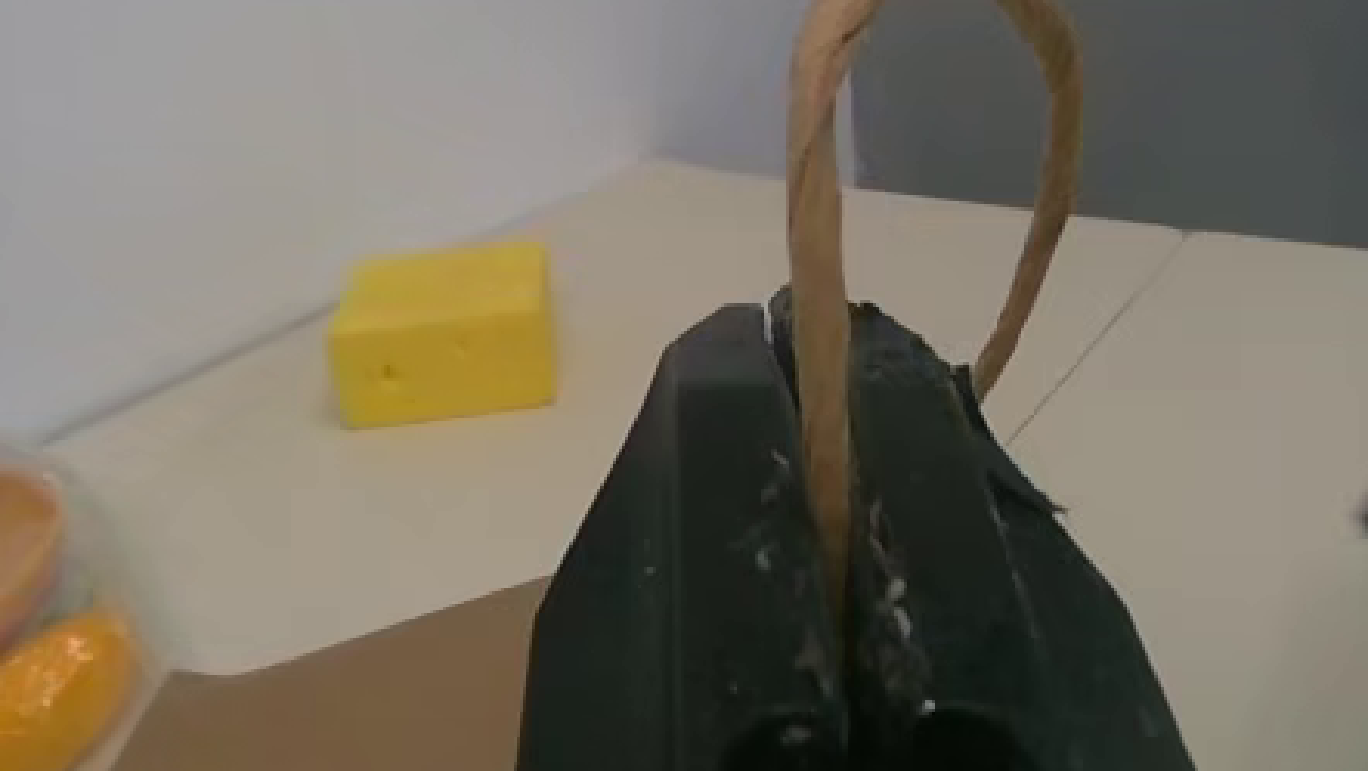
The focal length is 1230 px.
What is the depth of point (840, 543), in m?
0.07
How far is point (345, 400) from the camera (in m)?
0.56
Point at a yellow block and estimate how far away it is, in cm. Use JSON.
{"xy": [434, 332], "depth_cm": 54.7}
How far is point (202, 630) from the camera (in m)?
0.43
